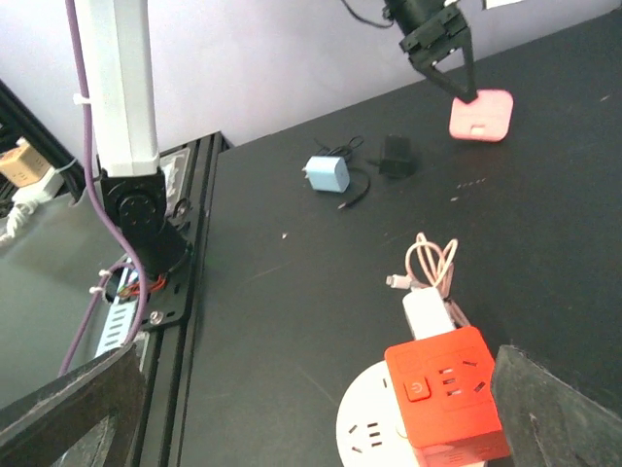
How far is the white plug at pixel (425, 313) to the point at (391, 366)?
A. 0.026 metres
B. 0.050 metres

B

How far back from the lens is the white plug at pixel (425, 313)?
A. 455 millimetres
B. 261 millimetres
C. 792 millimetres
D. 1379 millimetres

B

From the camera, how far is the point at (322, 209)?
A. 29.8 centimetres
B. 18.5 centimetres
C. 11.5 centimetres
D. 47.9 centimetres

D

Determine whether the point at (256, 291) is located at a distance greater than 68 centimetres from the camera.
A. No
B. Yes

A

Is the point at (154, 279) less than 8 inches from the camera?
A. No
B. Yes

A

